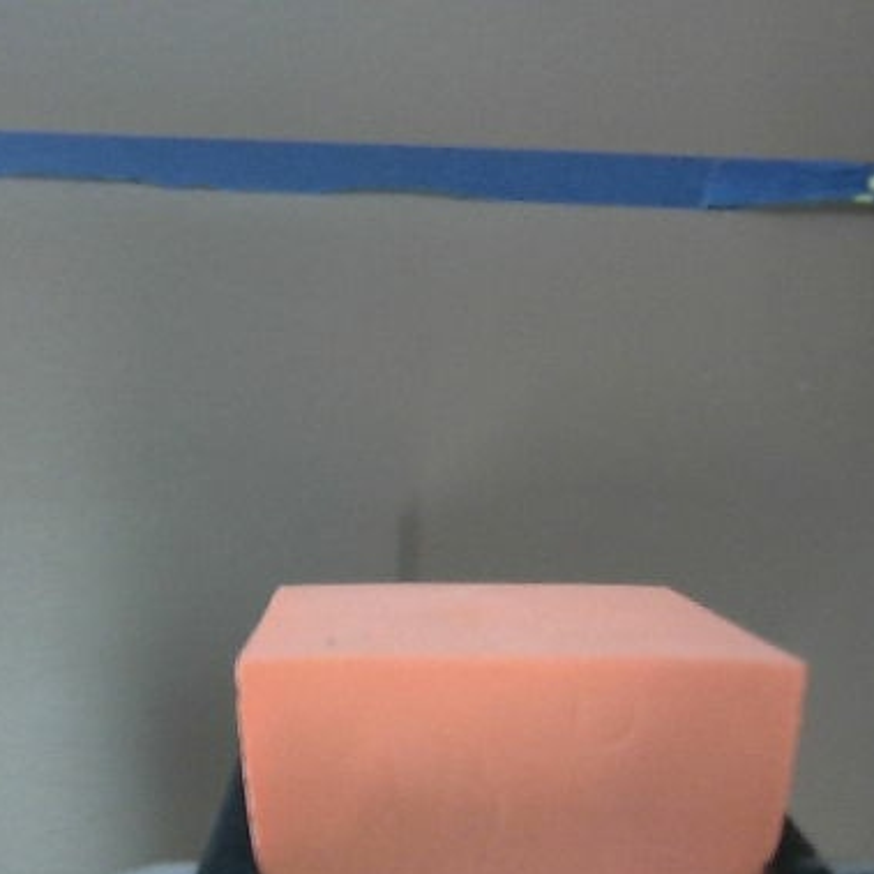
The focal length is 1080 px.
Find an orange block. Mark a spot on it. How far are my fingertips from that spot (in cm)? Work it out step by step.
Where the fingertips would meet: pixel (491, 811), depth ≈ 15.9 cm
Orange block: pixel (520, 785), depth ≈ 11.9 cm
Ahead = object depth - fingertip depth = 11.9 - 15.9 = -4.0 cm
Right of the fingertips ≈ 0.0 cm
Down from the fingertips ≈ -1.3 cm
Straight-line distance = √(ahead² + right² + down²) = √((-4.0)² + 0.0² + (-1.3)²) = 4.2 cm
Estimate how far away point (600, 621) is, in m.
0.142
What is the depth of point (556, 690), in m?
0.117
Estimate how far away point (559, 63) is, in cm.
20.4
